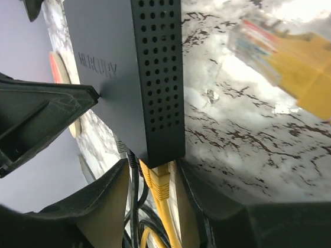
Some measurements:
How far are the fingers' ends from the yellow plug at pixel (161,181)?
0.5 in
